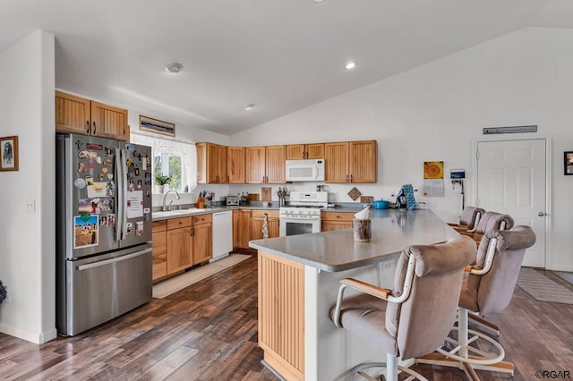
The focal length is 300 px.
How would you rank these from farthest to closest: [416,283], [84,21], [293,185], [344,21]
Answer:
[293,185] → [344,21] → [84,21] → [416,283]

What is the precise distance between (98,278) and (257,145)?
161 inches

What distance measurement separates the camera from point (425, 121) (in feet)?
16.8

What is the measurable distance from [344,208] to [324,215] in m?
0.40

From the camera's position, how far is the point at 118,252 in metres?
2.93

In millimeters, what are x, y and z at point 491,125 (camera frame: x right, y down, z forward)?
(3252, -1027, 4824)

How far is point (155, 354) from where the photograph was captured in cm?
229

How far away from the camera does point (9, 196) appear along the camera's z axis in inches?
104

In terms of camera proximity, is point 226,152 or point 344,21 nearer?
point 344,21

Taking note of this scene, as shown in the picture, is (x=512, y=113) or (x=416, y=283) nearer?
(x=416, y=283)

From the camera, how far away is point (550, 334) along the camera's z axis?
2621mm

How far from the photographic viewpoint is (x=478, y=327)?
278 centimetres

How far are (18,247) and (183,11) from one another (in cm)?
242

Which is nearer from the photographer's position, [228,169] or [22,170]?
[22,170]

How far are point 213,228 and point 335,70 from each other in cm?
311

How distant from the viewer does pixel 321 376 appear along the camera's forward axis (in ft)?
5.36

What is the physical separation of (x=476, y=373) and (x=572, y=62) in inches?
192

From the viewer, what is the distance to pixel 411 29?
3.79 m

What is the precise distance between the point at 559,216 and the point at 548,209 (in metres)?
0.18

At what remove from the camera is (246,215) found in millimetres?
5801

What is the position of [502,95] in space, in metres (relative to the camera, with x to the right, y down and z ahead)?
(3.37, -1.49, 4.75)

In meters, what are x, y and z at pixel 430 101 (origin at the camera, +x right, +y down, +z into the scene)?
(2.41, -1.49, 5.10)

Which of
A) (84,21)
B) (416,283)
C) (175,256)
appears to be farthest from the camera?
(175,256)
